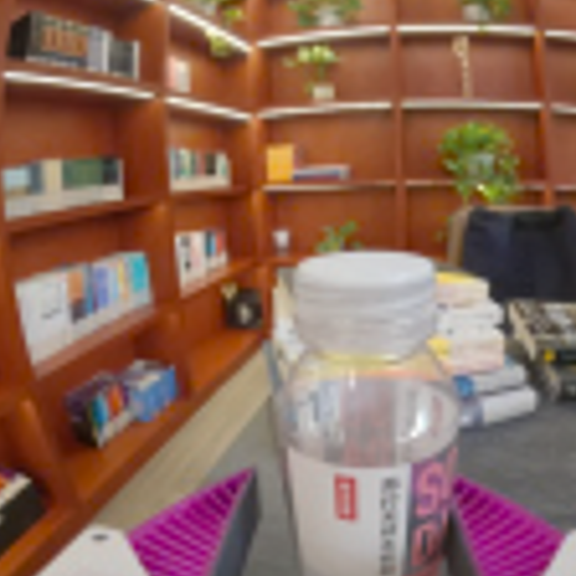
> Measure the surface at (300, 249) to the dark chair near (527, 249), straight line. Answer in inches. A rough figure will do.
75
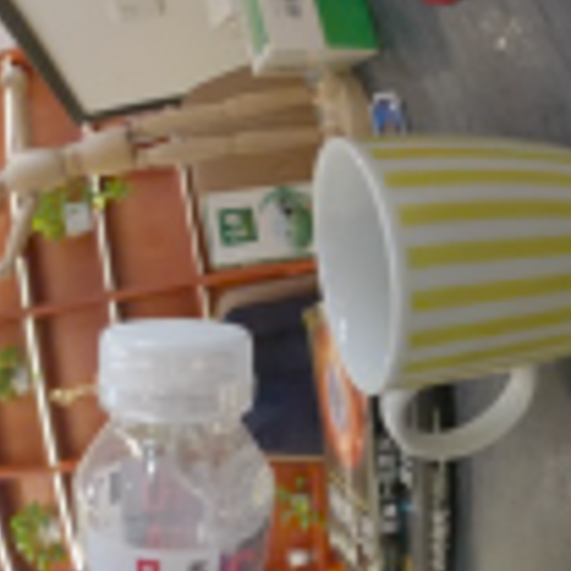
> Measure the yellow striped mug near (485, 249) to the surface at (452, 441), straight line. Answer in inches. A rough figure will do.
4
